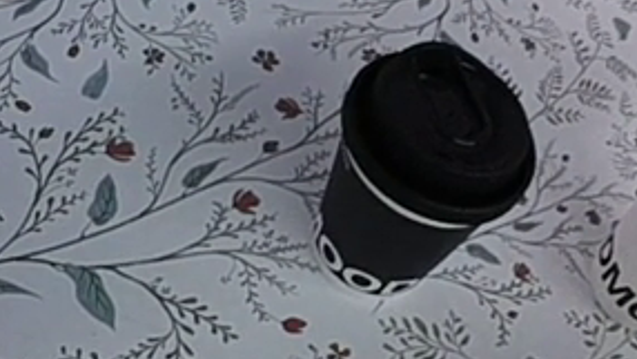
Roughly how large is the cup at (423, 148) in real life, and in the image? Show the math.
Physical span ≈ 11.3 cm
Opposite edges: (319, 231), (504, 84)
Apparent span = sqrt((504 - 319)^2 + (231 - 84)^2) = 236 px
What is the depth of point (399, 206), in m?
0.302
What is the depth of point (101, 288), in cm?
35.9
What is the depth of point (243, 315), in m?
0.367
